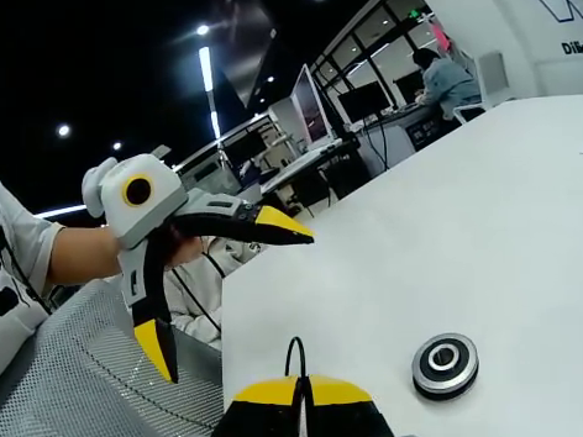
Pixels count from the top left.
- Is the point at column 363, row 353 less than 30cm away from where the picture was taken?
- yes
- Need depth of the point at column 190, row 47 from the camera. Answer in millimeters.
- around 2506mm
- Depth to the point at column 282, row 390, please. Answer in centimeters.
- around 8.1cm
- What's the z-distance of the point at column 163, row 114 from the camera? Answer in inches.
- around 138.9in
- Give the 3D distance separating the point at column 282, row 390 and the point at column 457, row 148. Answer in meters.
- around 0.610m
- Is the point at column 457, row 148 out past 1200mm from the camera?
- no
